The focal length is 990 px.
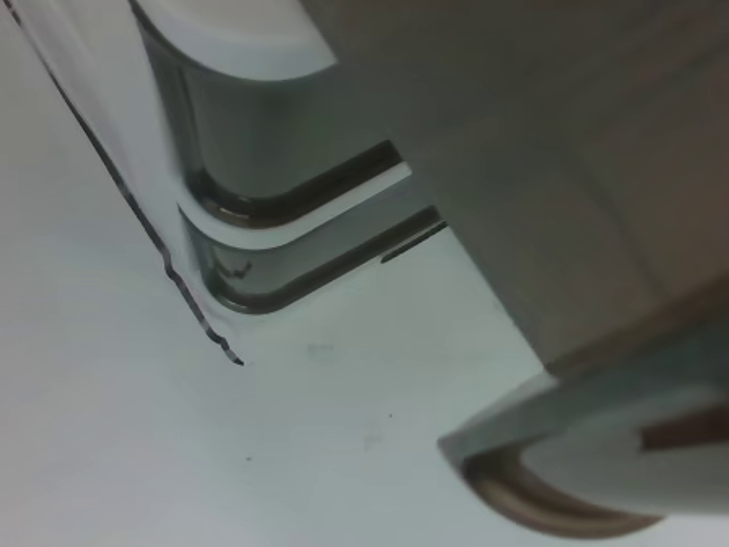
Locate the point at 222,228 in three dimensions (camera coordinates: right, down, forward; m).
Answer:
(-0.032, -0.010, 0.221)

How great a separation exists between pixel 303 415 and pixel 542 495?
0.711ft

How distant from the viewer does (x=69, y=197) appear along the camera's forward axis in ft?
1.07

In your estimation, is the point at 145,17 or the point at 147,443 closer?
the point at 145,17

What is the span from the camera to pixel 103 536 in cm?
31.6

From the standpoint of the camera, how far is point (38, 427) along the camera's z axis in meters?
0.32

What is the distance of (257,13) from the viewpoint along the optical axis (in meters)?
0.13

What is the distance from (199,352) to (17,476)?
7.1cm

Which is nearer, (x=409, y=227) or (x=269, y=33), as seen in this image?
(x=269, y=33)

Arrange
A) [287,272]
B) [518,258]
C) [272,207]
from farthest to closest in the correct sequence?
[287,272] > [272,207] > [518,258]

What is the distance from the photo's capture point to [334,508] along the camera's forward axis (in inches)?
12.53

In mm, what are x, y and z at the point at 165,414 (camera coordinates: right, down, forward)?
(-65, 46, 321)

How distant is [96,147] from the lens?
330 mm

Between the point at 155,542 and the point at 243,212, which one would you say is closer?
the point at 243,212

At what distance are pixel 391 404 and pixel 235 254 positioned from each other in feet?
0.30

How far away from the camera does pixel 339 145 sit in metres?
0.20

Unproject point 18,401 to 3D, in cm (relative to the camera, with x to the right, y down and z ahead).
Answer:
(-11.3, 4.2, 32.1)

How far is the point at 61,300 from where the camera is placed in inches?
12.77

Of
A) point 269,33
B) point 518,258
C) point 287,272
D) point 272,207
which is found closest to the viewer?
point 518,258

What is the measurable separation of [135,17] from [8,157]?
0.667 feet

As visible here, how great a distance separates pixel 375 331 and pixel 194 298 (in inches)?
2.37

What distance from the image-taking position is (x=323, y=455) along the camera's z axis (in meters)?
0.32
